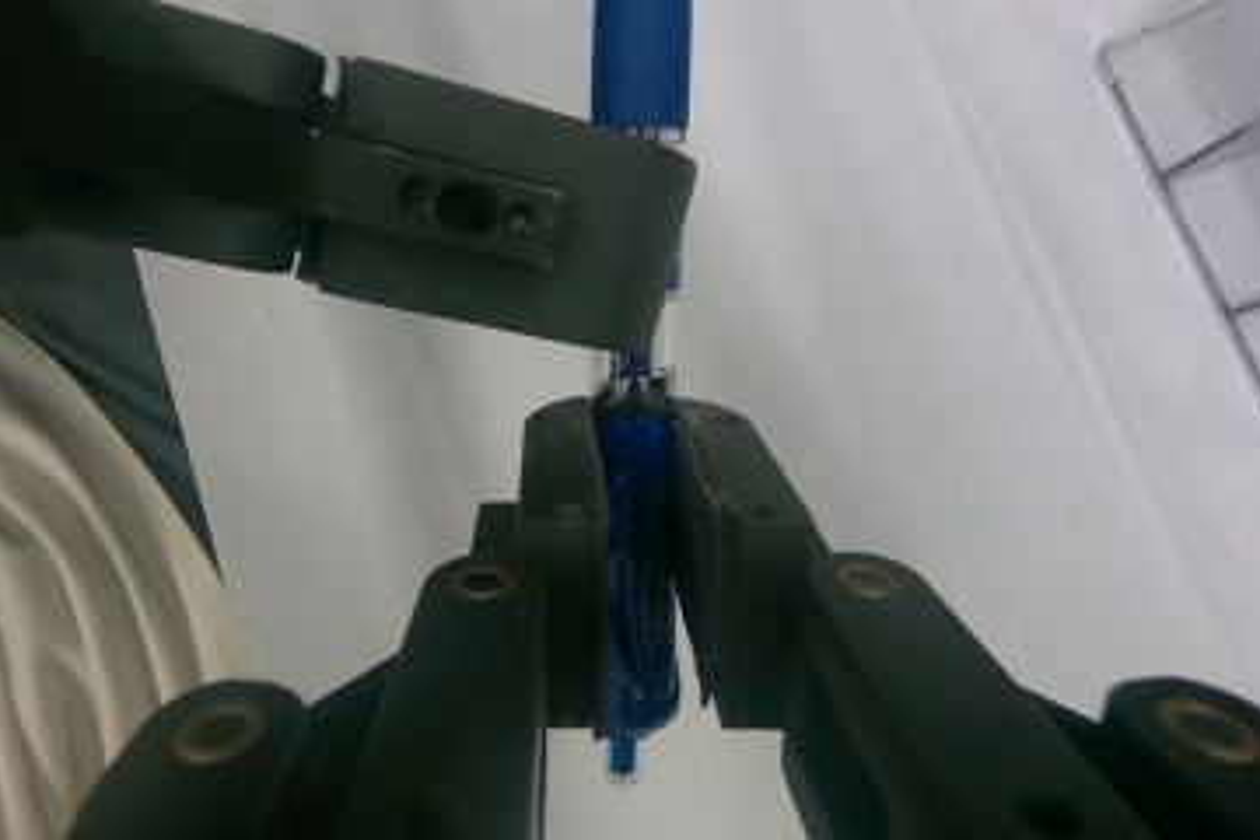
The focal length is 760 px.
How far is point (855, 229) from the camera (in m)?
0.22
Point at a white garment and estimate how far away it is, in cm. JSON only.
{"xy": [29, 610], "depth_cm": 22.9}
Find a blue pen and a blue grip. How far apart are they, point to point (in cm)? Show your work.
Blue pen: at (642, 652), depth ≈ 10.0 cm
Blue grip: at (642, 57), depth ≈ 9.2 cm
Difference across the image ≈ 7.5 cm
Depth difference = 10.0 − 9.2 = 0.8 cm
Straight-line distance = √(difference across the image² + depth difference²) = √(7.5² + 0.8²) = 7.5 cm
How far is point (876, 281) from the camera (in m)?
0.22
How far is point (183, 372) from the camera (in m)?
0.24
